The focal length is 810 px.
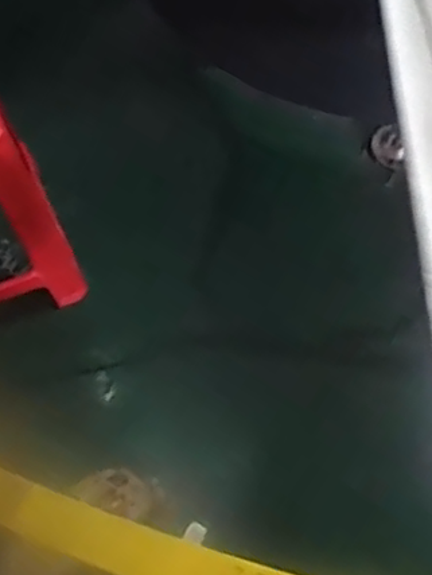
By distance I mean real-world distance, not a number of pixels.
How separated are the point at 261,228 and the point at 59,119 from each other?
630 millimetres

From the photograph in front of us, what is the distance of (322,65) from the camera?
192.1 centimetres

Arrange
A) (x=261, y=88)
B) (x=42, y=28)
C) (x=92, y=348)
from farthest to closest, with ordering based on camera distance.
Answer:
(x=261, y=88)
(x=42, y=28)
(x=92, y=348)

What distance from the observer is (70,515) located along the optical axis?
597 millimetres

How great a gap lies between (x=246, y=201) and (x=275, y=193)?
0.186ft

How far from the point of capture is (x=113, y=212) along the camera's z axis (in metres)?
2.082

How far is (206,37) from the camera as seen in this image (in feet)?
6.111

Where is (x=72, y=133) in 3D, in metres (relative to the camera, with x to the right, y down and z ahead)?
(-0.351, -0.375, 1.947)

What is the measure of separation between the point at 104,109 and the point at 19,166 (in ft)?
2.736

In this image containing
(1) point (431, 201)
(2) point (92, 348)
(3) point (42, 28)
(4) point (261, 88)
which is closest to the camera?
(1) point (431, 201)

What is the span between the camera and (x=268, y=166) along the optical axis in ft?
5.162

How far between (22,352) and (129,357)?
0.674ft

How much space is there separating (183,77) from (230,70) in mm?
113

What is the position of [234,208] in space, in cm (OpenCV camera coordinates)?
(3.6, -15.5, 158.3)

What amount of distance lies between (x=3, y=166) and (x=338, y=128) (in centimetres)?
72.9

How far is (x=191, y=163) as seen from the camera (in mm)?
2068

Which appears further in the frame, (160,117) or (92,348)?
(160,117)

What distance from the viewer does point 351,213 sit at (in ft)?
5.305

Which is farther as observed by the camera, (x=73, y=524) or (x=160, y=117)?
(x=160, y=117)

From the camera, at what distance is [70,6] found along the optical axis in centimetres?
173.6

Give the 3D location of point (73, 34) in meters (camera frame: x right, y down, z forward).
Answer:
(-0.318, -0.564, 1.779)

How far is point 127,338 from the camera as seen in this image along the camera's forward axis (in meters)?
1.535

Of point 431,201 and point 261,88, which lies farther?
point 261,88
